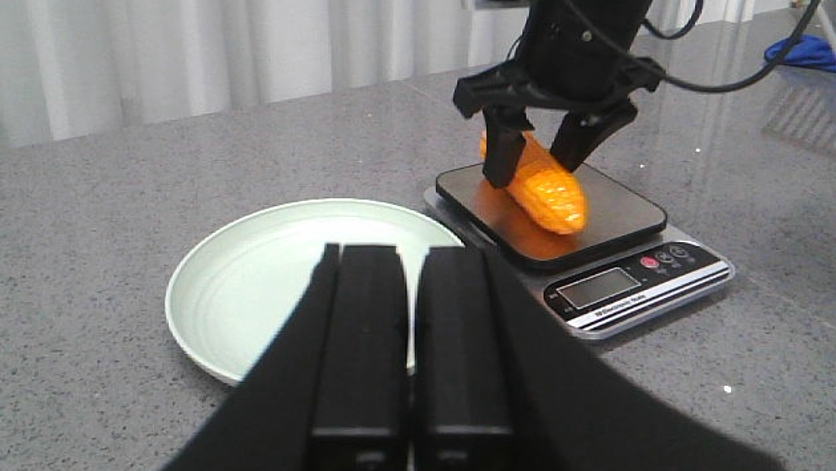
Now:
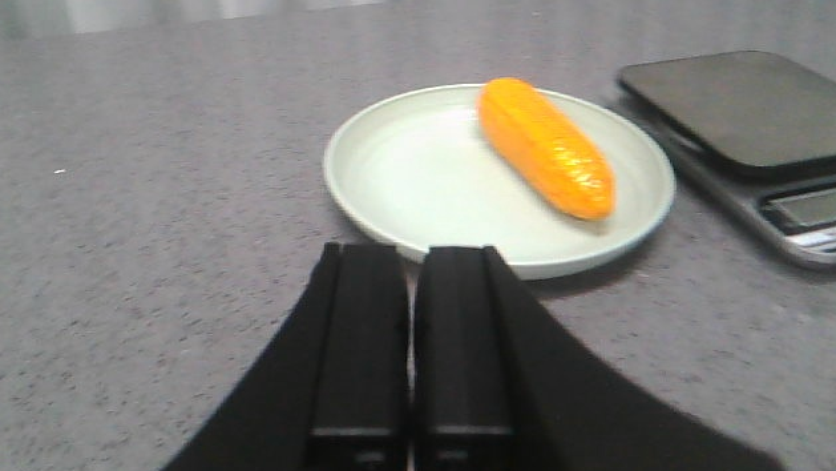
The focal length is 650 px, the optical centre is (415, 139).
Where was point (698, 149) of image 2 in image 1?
[499, 247]
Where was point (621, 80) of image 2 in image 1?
[438, 185]
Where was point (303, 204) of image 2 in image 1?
[146, 340]
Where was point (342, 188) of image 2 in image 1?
[183, 323]
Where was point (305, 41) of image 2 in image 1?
[144, 160]
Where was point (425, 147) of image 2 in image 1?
[266, 266]
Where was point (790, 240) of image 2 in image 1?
[568, 323]
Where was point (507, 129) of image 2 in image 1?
hidden
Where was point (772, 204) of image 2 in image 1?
[555, 292]
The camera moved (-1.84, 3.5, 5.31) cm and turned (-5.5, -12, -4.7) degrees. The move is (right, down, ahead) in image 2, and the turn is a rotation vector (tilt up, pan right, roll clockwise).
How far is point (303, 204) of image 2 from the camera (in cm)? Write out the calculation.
Same point in image 1: (146, 340)
Lens distortion: small
Corrected for the turn = (146, 340) rotated by (5.5, 12, 4.7) degrees = (287, 248)
Disparity in y = 248 − 204 = 44 px
Pixels from centre = 248 − 139 = 109 px
Depth = (focal length × move down − pixels from centre × move ahead) ÷ disparity = (650 × 3.5 − 109 × 5.31) ÷ 44 = (2275 − 578.79) ÷ 44 = 1696.21 ÷ 44 = 38.6 cm
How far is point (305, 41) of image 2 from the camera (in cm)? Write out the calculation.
Same point in image 1: (144, 160)
Lens distortion: small
Corrected for the turn = (144, 160) rotated by (5.5, 12, 4.7) degrees = (294, 82)
Disparity in y = 82 − 41 = 41 px
Pixels from centre = 82 − 139 = -57 px
Depth = (focal length × move down − pixels from centre × move ahead) ÷ disparity = (650 × 3.5 − (-57) × 5.31) ÷ 41 = (2275 − (-302.67)) ÷ 41 = 2577.67 ÷ 41 = 62.9 cm
